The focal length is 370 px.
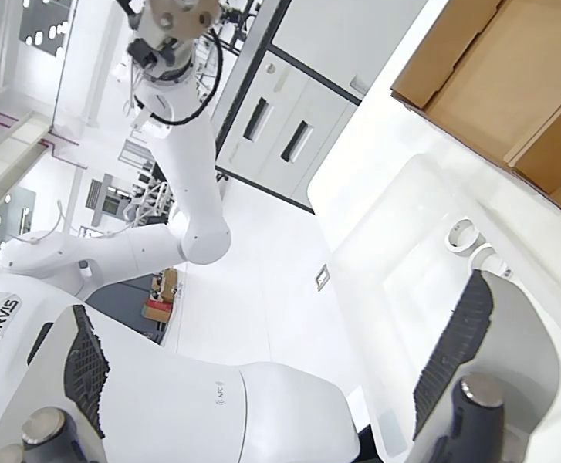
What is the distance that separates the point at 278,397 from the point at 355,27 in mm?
931

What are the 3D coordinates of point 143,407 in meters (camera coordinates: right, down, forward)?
(-0.175, 0.217, 0.431)

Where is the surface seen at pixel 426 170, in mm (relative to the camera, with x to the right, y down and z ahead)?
(167, -71, 448)

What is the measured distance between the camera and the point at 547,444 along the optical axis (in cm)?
28.5

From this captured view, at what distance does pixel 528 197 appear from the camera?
40.5cm

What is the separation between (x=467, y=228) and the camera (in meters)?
0.46

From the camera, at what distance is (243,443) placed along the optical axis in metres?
0.45

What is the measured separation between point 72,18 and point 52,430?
6.70 metres

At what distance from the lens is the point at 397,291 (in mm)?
534

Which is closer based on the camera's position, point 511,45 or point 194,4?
point 194,4

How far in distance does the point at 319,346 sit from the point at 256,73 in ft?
4.71

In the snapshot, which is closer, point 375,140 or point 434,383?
point 434,383

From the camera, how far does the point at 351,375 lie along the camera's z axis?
1.62 m

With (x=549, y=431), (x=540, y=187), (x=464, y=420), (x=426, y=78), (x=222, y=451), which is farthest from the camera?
(x=426, y=78)

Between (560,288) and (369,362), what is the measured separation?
20.4 cm

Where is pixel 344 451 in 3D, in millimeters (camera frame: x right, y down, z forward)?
(88, 324, 503)

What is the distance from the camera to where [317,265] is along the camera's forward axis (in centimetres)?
229.7

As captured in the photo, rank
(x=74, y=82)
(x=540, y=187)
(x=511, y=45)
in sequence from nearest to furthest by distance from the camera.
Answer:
(x=540, y=187), (x=511, y=45), (x=74, y=82)

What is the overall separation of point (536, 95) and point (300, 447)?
536mm

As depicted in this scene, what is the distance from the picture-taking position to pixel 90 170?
5962mm

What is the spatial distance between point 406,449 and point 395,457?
0.58 inches

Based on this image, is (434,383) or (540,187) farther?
(540,187)

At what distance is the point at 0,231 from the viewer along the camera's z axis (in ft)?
17.85
